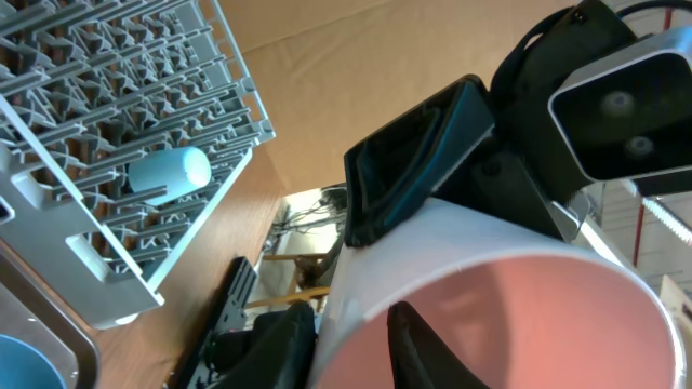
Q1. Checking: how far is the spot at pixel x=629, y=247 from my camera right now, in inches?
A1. 146.9 in

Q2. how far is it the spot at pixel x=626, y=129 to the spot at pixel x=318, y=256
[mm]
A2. 2347 mm

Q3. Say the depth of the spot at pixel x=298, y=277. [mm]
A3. 2329 mm

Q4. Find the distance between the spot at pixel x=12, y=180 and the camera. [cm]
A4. 30.6 cm

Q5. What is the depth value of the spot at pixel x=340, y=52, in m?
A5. 0.811 m

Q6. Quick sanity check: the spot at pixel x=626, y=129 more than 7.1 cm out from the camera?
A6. yes

